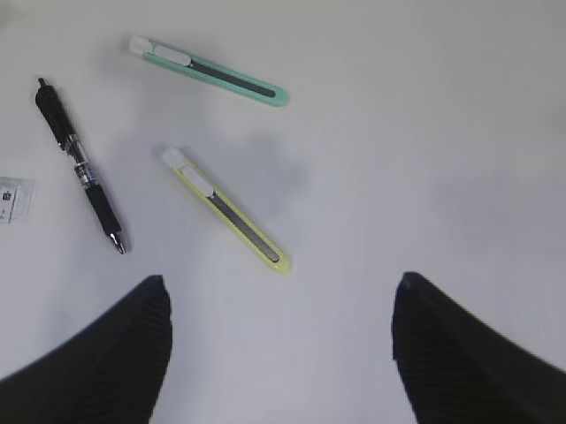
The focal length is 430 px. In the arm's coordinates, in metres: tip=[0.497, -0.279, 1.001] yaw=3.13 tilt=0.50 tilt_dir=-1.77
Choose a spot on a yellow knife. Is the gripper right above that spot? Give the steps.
Yellow knife: pixel (225, 209)
Where the gripper would land: (246, 246)
Gap right in the picture ≈ -0.015 m
Gap up in the picture ≈ 0.029 m
Picture right, in the arm's axes = (cos(yaw), sin(yaw)) = (cos(3.13), sin(3.13)) = (-1.000, 0.012)
Picture up, in the arm's axes = (-sin(yaw), cos(yaw)) = (-0.012, -1.000)
Move = gap right × picture right + gap up × picture up = -0.015 × (-1.000, 0.012) + 0.029 × (-0.012, -1.000) = (0.015, -0.029) m
Target = tip + move = (0.497, -0.279) + (0.015, -0.029) = (0.512, -0.308) m
Distance to move = √(0.015² + (-0.029)²) = 0.033 m
Lined up (within 0.02 m)? 0.033 ≥ 0.02, so no
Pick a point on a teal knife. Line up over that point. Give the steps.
Teal knife: pixel (208, 71)
Where the gripper would land: (246, 246)
Gap right in the picture ≈ -0.030 m
Gap up in the picture ≈ 0.139 m
Picture right, in the arm's axes = (cos(yaw), sin(yaw)) = (cos(3.13), sin(3.13)) = (-1.000, 0.012)
Picture up, in the arm's axes = (-sin(yaw), cos(yaw)) = (-0.012, -1.000)
Move = gap right × picture right + gap up × picture up = -0.030 × (-1.000, 0.012) + 0.139 × (-0.012, -1.000) = (0.028, -0.139) m
Target = tip + move = (0.497, -0.279) + (0.028, -0.139) = (0.525, -0.418) m
Distance to move = √(0.028² + (-0.139)²) = 0.142 m
Already lined up (within 0.02 m)? 0.142 ≥ 0.02, so no
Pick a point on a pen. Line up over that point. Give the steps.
Pen: pixel (80, 169)
Where the gripper would land: (246, 246)
Gap right in the picture ≈ -0.120 m
Gap up in the picture ≈ 0.059 m
Picture right, in the arm's axes = (cos(yaw), sin(yaw)) = (cos(3.13), sin(3.13)) = (-1.000, 0.012)
Picture up, in the arm's axes = (-sin(yaw), cos(yaw)) = (-0.012, -1.000)
Move = gap right × picture right + gap up × picture up = -0.120 × (-1.000, 0.012) + 0.059 × (-0.012, -1.000) = (0.119, -0.060) m
Target = tip + move = (0.497, -0.279) + (0.119, -0.060) = (0.616, -0.339) m
Distance to move = √(0.119² + (-0.060)²) = 0.133 m
Already lined up (within 0.02 m)? 0.133 ≥ 0.02, so no
